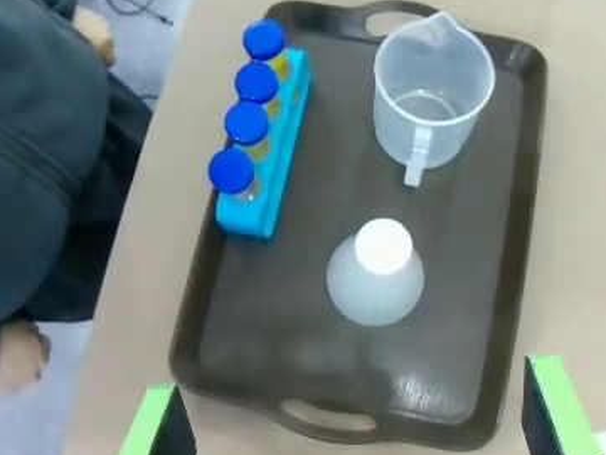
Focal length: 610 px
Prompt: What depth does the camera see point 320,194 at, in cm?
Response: 56.5 centimeters

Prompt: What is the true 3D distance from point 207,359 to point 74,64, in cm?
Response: 31.6 centimeters

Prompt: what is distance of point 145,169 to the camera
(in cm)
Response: 58.8 centimeters

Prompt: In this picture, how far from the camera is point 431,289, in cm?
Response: 53.5 centimeters

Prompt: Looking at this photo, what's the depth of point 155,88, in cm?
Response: 163.7 centimeters

